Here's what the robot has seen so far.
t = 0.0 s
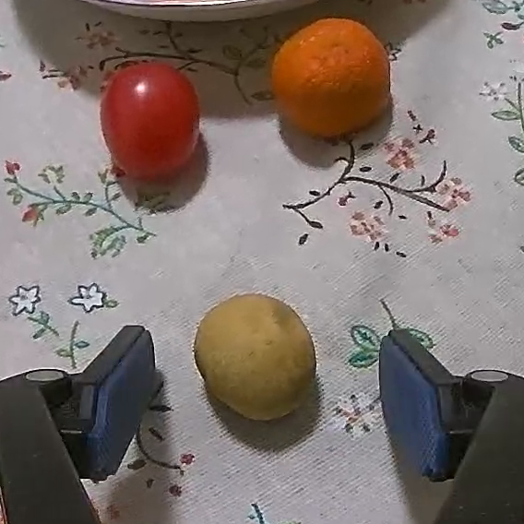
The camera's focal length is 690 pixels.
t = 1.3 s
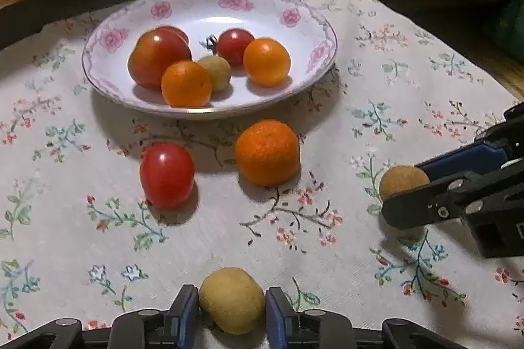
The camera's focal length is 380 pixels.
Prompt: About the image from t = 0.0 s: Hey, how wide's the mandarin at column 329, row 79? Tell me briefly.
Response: Somewhere near 3.6 centimetres.

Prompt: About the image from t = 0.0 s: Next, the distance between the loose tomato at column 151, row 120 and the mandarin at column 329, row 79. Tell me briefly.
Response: Around 5.2 centimetres.

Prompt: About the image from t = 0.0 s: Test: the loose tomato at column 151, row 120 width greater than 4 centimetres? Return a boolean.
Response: False

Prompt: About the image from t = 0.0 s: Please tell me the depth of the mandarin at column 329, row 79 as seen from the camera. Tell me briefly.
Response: 19.8 centimetres or so.

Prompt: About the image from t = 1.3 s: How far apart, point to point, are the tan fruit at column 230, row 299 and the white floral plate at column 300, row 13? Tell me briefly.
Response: Estimated: 24.5 centimetres.

